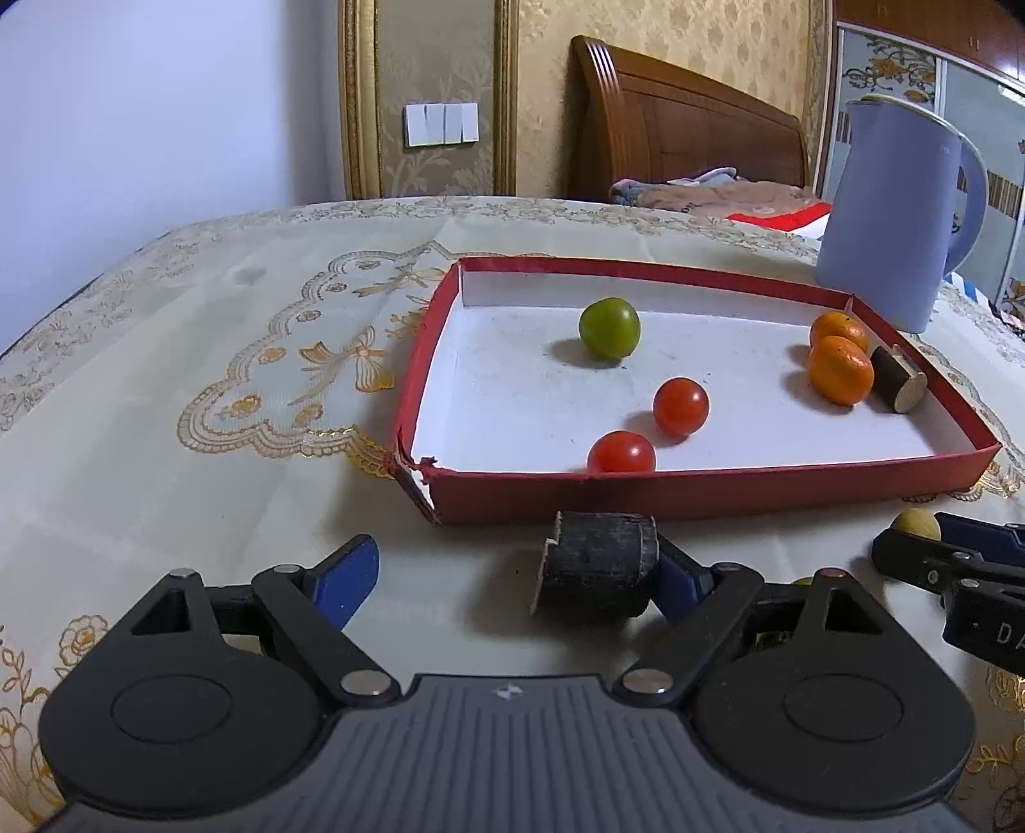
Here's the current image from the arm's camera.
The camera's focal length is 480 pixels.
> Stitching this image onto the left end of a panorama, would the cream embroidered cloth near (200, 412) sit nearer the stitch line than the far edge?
no
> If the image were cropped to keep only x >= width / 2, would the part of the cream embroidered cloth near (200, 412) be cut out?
yes
